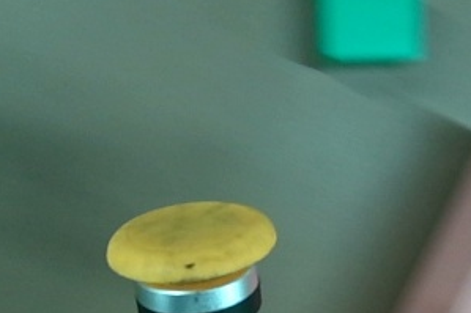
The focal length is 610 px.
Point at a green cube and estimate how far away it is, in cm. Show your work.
Pixel: (370, 19)
Edge pixels: (317, 14), (420, 11)
Size in the image = √((420 − 317)² + (14 − 11)²) = 103 px
Actual size ≈ 5.5 cm
Depth = focal length × actual size ÷ size in the image = 610 × 5.5 ÷ 103 = 32.6 cm
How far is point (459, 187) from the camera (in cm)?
37.5
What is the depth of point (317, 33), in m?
0.366
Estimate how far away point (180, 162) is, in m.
0.374
